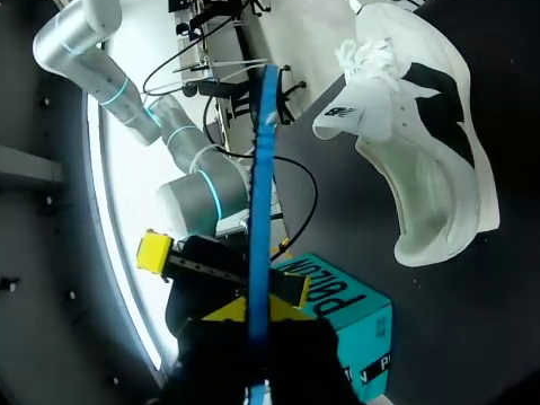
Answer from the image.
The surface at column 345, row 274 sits 1.7 ft from the camera.
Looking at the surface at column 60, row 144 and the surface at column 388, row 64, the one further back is the surface at column 60, row 144.
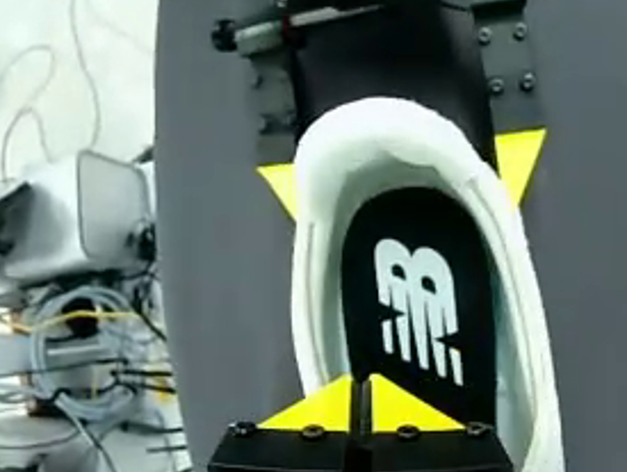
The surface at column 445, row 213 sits 0.6 ft from the camera.
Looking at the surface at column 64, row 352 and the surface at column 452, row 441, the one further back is the surface at column 64, row 352.
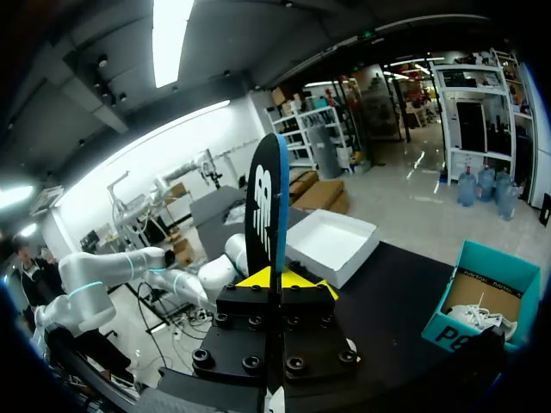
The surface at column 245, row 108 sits 15.7 ft from the camera.
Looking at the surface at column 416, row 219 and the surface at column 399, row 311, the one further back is the surface at column 416, row 219.
